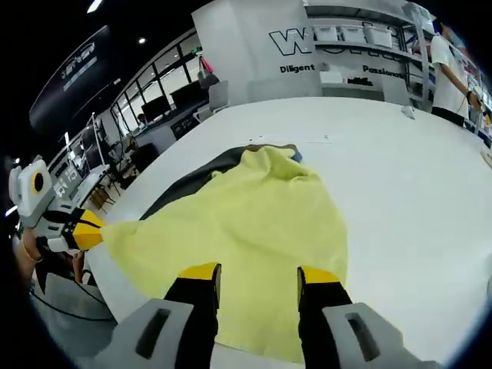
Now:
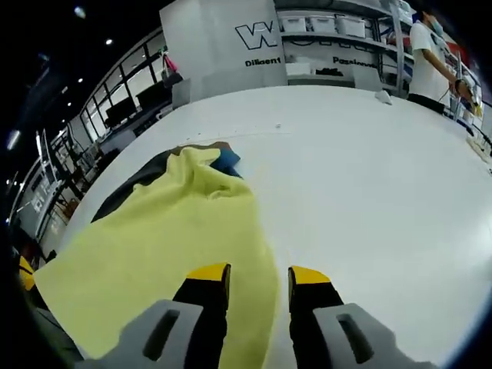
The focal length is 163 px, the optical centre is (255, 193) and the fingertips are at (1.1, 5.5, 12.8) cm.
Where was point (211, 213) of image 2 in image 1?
[293, 192]
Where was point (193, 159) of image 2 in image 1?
[278, 155]
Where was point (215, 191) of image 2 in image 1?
[295, 177]
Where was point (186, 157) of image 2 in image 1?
[268, 153]
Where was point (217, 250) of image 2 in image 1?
[299, 225]
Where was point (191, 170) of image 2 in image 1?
[272, 163]
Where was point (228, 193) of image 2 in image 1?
[306, 178]
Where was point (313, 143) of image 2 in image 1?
[353, 151]
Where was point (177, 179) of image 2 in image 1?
[259, 169]
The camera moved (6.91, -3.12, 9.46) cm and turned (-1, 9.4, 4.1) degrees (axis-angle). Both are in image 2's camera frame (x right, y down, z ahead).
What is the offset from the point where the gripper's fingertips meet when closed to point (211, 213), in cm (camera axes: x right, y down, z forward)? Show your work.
In image 1: (293, 192)
Lens distortion: small
Corrected for the turn = (293, 192) rotated by (1, -9.4, -4.1) degrees = (265, 188)
Disparity in x = 265 - 211 = 54 px
Pixels from centre = 265 - 255 = 10 px
Depth = (focal length × move right - pixels from centre × move ahead) / disparity = (163 × 6.91 - 10 × 9.46) / 54 = (1126.33 - 94.6) / 54 = 1031.73 / 54 = 19.1 cm
Right of the camera ≈ -5.3 cm
Down from the camera ≈ 2.5 cm
From the fingertips = (right, down, depth) - fingertips = (-5.3, 2.5, 19.1) - (1.1, 5.5, 12.8) = (-6.4, -3.0, 6.3) cm
If I closed now, would that point be between the fingertips? no
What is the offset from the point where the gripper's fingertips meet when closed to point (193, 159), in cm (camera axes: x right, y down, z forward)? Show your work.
In image 1: (278, 155)
Lens distortion: too large to triangulate
Depth ≈ 21.4 cm
Right of the camera ≈ -8.8 cm
Down from the camera ≈ -4.8 cm
From the fingertips = (right, down, depth) - fingertips = (-8.8, -4.8, 21.4) - (1.1, 5.5, 12.8) = (-9.9, -10.3, 8.6) cm
If I closed now, would that point be between the fingertips? no
